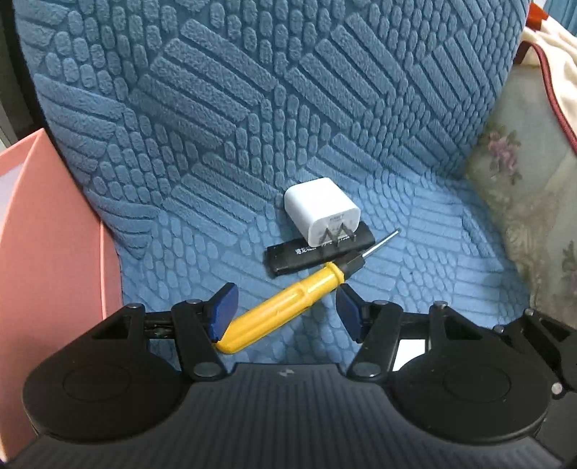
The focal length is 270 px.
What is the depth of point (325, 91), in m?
0.154
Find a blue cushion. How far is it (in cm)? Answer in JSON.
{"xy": [185, 113], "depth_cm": 13.8}
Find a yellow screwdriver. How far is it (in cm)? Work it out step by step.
Pixel: (273, 313)
Opposite edges: (303, 279), (316, 301)
Size in the image = √((316 - 303)² + (301 - 279)²) = 26 px
True size ≈ 1.7 cm
Depth = focal length · true size / size in the image = 270 · 1.7 / 26 = 17.7 cm
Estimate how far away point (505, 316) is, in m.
0.178
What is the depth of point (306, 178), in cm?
20.7
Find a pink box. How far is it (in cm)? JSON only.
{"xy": [58, 259], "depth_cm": 10.3}
